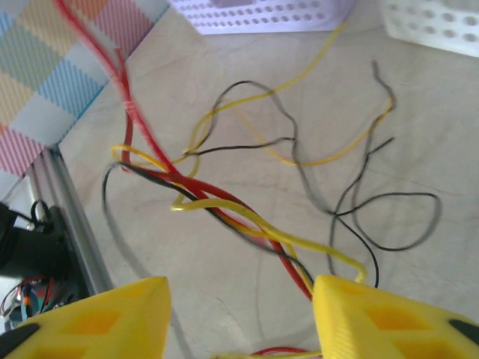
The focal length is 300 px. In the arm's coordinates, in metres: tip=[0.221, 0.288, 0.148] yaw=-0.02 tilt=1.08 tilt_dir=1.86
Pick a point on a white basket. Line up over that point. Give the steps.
White basket: at (217, 16)
Where the gripper would land: (343, 324)
Gap right in the picture ~ -0.082 m
Gap up in the picture ~ 0.364 m
Picture right, in the arm's axes = (cos(yaw), sin(yaw)) = (cos(-0.02), sin(-0.02)) = (1.000, -0.020)
Picture up, in the arm's axes = (-sin(yaw), cos(yaw)) = (0.020, 1.000)
Move = gap right * picture right + gap up * picture up = -0.082 * (1.000, -0.020) + 0.364 * (0.020, 1.000) = (-0.075, 0.366) m
Goal = tip + move = (0.221, 0.288) + (-0.075, 0.366) = (0.146, 0.654) m
Length of the move = sqrt((-0.075)**2 + 0.366**2) = 0.374 m
Lined up before the move (within 0.02 m)? 0.374 >= 0.02, so no
